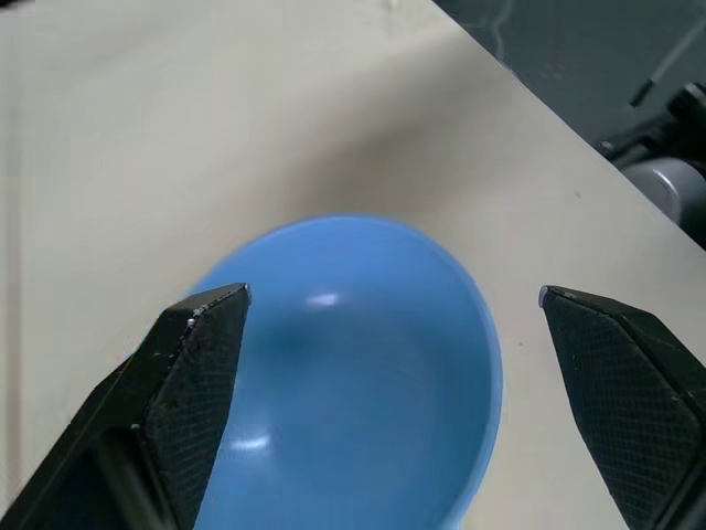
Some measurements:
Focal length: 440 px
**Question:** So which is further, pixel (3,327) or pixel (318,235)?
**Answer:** pixel (3,327)

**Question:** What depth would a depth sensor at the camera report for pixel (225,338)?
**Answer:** 3.4 inches

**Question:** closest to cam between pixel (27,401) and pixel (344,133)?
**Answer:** pixel (27,401)

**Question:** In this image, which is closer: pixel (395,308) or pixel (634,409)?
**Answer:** pixel (634,409)

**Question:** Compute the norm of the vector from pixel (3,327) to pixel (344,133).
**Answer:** 9.8 inches

